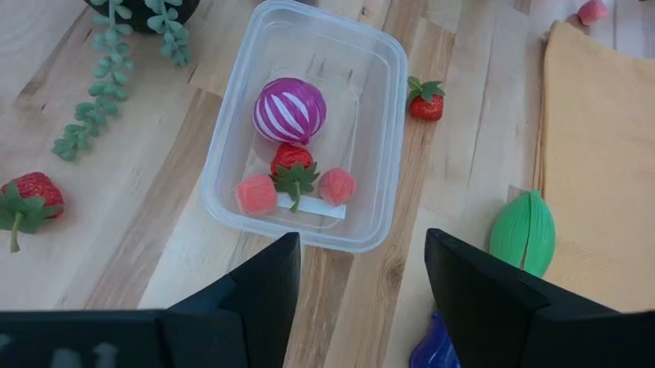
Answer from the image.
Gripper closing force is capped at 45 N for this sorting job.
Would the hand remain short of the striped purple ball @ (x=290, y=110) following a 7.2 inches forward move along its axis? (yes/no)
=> no
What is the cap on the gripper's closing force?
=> 45 N
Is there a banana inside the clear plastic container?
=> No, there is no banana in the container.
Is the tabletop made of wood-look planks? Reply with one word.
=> Yes
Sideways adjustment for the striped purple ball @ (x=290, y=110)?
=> left: 1.5 inches
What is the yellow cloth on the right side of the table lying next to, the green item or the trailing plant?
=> The green item; the cloth is tan-orange.
